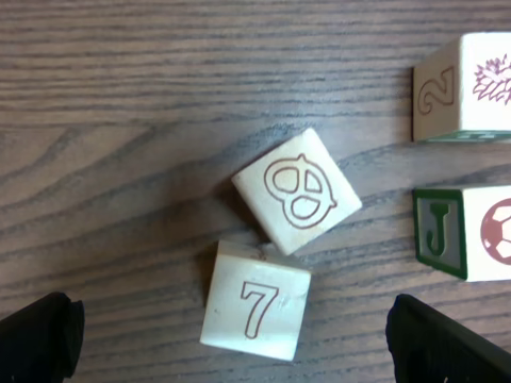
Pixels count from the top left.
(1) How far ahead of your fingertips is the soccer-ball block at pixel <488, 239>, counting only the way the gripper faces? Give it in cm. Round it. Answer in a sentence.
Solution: The forward offset of the soccer-ball block at pixel <488, 239> from the gripper's fingertips along the approach axis is 2 cm.
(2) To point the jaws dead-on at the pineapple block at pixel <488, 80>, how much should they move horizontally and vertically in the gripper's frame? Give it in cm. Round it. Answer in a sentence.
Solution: To line the gripper up with the pineapple block at pixel <488, 80> in its own frame, it should move 8 cm right and 6 cm up.
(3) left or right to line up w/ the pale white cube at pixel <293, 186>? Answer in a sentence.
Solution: To center on the pale white cube at pixel <293, 186>, the arm must translate right.
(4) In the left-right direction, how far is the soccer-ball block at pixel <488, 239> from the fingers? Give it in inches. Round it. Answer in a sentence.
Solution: The horizontal offset in the image from the tool tip to the soccer-ball block at pixel <488, 239> is 3 in right.
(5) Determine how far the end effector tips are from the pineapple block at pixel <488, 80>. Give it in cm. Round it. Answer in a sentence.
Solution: The straight-line distance between the gripper tips and the pineapple block at pixel <488, 80> is 11 cm.
